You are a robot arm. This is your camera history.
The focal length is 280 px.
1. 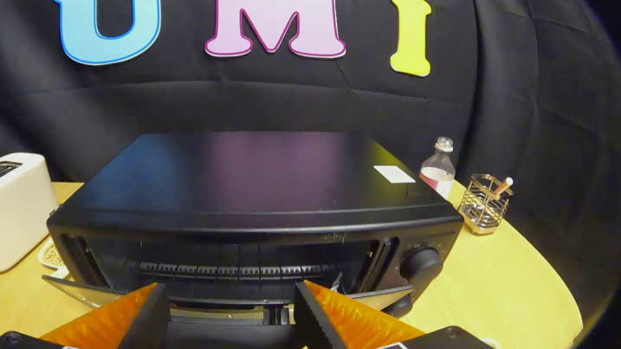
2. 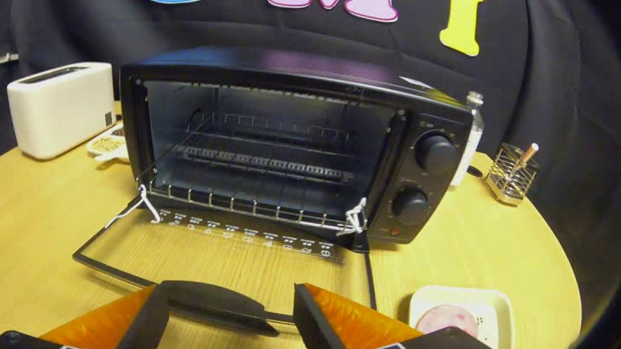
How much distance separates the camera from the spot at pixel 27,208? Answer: Looks like 23.2 cm.
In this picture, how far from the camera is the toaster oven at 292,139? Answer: Roughly 44.1 cm.
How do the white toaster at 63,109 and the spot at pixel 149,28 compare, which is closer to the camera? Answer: The white toaster at 63,109 sits closer.
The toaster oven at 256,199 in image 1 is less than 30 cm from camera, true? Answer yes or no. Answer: Yes.
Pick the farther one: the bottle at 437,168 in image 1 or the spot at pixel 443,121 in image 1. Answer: The spot at pixel 443,121 in image 1 is deeper.
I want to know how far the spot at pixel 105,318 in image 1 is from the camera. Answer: Estimated at 8.1 cm.
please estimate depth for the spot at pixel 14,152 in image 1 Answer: Close to 45.2 cm.
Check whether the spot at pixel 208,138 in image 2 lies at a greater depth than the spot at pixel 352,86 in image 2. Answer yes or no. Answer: Yes.
